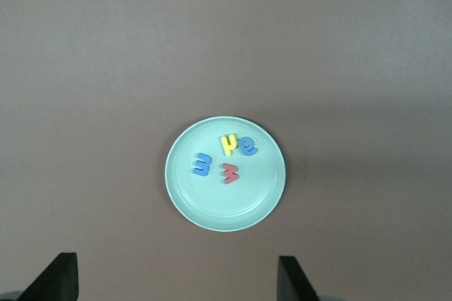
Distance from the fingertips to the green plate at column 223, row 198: 16.9 inches.
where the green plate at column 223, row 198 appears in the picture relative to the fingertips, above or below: Above.
